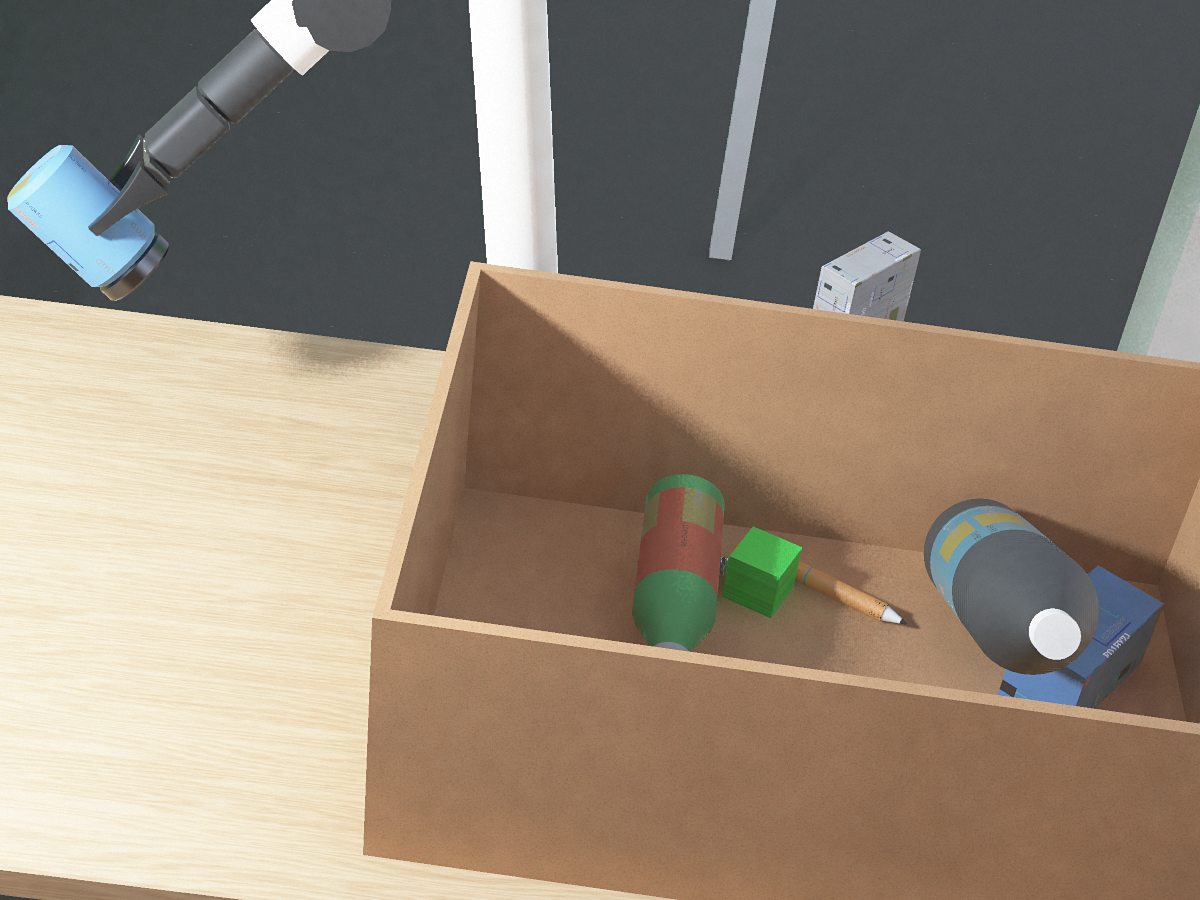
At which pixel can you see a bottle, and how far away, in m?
[679, 562], 1.395 m

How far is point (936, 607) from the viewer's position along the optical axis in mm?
1515

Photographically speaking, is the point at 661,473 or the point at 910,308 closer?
the point at 661,473

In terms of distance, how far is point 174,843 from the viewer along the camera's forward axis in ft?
4.126

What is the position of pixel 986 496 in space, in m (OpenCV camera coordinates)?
(0.312, 0.038, 1.525)

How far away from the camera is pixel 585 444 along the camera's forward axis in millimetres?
1531

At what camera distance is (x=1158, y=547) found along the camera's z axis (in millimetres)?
1541

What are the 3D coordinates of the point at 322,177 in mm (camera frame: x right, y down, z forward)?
(-533, -523, 3623)

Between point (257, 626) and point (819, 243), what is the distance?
7.746 ft

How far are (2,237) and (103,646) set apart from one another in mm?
2145

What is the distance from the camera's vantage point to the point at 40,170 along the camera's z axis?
1.419m

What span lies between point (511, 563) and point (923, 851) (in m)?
0.437

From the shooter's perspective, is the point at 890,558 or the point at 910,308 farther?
the point at 910,308

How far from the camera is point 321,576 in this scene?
1.474m

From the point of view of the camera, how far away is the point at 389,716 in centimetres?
118.1

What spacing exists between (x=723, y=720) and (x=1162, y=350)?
1806 millimetres

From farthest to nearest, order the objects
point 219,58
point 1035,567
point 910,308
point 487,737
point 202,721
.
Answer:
point 219,58
point 910,308
point 202,721
point 1035,567
point 487,737

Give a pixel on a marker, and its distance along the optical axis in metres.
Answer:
(846, 594), 1.497 metres

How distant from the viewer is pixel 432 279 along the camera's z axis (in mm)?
3389
